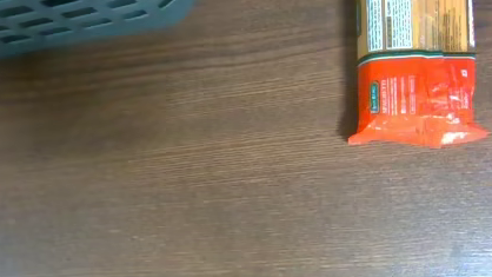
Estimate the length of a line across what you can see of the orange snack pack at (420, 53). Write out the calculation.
Actual size ≈ 8.5 cm
Endpoints: (358, 53), (473, 53)
Size in the image = 473 - 358 = 115 px
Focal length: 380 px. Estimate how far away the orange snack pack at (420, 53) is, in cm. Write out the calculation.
Distance = focal length * actual size / size in the image = 380 * 8.5 / 115 = 28.1 cm
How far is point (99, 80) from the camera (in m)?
0.363
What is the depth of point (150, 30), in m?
0.356
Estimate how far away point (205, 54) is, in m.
0.348
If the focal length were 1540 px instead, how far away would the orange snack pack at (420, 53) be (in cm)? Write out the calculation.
Distance = focal length * actual size / size in the image = 1540 * 8.5 / 115 = 113.8 cm
